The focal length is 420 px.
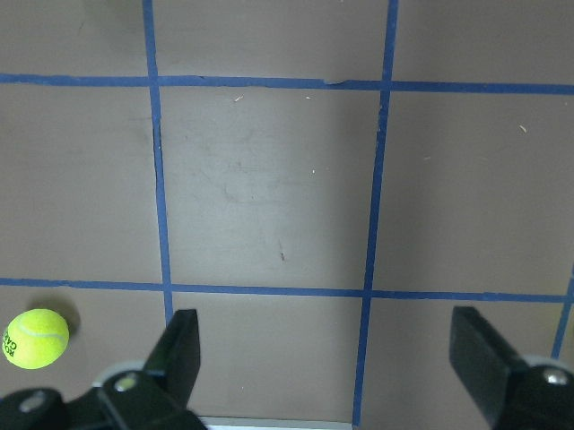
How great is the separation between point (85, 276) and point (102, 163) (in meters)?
0.142

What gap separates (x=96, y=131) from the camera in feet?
1.472

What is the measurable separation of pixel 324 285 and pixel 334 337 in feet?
0.239

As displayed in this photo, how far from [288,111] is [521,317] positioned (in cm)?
37.3

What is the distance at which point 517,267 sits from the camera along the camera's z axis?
0.488 m

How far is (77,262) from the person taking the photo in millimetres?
495

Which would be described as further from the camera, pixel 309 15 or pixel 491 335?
pixel 309 15

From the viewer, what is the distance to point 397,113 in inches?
17.23

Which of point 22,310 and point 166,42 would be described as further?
point 22,310

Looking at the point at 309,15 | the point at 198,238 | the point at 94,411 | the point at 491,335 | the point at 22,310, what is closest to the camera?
the point at 94,411

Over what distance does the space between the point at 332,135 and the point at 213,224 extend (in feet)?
0.544

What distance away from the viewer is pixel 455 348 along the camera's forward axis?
0.463 feet

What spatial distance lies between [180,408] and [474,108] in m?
0.436

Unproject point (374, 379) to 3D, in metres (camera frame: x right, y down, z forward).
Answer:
(0.103, 0.213, 0.538)

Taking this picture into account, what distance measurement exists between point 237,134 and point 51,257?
0.267m

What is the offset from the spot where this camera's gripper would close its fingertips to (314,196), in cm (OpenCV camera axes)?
(1.1, -5.7, 30.7)

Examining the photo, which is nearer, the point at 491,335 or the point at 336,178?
the point at 491,335

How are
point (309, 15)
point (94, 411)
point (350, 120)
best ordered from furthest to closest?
point (350, 120)
point (309, 15)
point (94, 411)

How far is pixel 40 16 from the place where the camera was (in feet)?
1.363

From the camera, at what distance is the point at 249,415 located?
559 millimetres

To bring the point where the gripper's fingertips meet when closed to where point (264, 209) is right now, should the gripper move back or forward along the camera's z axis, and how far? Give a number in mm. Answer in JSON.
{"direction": "forward", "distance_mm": 313}

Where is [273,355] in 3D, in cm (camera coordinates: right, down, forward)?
(-2.7, 17.9, 53.0)

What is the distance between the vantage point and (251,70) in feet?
1.402

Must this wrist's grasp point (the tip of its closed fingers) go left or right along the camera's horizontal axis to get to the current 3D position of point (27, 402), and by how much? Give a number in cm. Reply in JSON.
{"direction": "left", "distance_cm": 6.9}

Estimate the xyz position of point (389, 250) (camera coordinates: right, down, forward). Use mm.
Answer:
(110, 43, 484)

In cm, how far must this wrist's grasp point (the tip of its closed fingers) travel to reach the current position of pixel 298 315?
36.4

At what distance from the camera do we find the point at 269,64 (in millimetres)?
426
